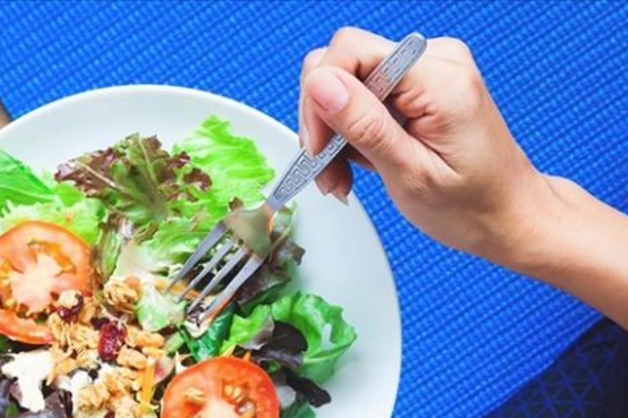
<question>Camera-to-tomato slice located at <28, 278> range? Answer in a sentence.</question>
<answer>The distance from the camera to the tomato slice located at <28, 278> is 0.836 m.</answer>
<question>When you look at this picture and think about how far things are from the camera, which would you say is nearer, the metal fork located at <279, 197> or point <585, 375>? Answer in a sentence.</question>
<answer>Of point <585, 375> and the metal fork located at <279, 197>, the one nearer the lens is the metal fork located at <279, 197>.</answer>
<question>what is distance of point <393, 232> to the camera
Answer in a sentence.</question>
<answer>In this image, the depth of point <393, 232> is roughly 1.030 m.</answer>
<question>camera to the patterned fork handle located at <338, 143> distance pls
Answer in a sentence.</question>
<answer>As far as I can tell, the patterned fork handle located at <338, 143> is 0.761 m from the camera.</answer>
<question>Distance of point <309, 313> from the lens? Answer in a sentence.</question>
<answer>In this image, the depth of point <309, 313> is roughly 0.856 m.</answer>
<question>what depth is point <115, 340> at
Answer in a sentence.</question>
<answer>Looking through the camera, point <115, 340> is about 0.849 m away.</answer>
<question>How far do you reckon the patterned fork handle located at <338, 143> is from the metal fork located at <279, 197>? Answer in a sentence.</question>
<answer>Taking depth into account, the patterned fork handle located at <338, 143> and the metal fork located at <279, 197> are 0.062 m apart.</answer>
